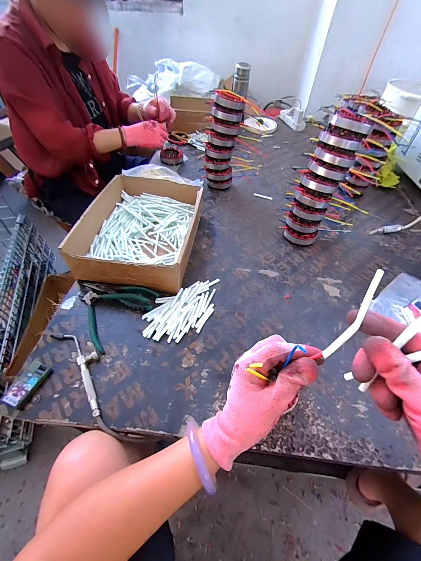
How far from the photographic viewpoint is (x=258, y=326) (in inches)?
19.70

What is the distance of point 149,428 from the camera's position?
37.2 cm

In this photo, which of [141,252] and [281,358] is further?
[141,252]

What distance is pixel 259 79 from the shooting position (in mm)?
1604

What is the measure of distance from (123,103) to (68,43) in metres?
0.313

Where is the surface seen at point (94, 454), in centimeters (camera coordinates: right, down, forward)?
(-14.6, 22.0, 31.2)

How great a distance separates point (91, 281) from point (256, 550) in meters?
0.849

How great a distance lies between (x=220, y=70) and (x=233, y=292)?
171.7 cm

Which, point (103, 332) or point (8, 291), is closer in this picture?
point (103, 332)

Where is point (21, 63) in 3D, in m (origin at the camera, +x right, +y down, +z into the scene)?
(-0.490, -0.563, 0.643)

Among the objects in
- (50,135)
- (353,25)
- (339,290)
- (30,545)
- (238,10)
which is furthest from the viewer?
(238,10)

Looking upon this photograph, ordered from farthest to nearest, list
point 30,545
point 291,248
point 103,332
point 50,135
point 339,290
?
point 50,135 → point 291,248 → point 339,290 → point 103,332 → point 30,545

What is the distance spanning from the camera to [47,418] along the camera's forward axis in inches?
14.61

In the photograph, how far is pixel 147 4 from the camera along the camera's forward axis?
1.338 metres

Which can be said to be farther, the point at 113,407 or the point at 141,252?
the point at 141,252

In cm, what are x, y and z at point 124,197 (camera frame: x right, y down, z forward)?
(-23.5, -22.8, 67.6)

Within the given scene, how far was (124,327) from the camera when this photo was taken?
47.8 centimetres

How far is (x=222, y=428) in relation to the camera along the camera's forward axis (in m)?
0.256

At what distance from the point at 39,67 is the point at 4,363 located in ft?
2.734

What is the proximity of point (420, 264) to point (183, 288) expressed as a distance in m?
0.605

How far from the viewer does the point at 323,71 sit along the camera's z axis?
118.9cm

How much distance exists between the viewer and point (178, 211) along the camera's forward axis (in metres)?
0.679

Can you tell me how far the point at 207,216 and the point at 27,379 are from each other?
0.554 m
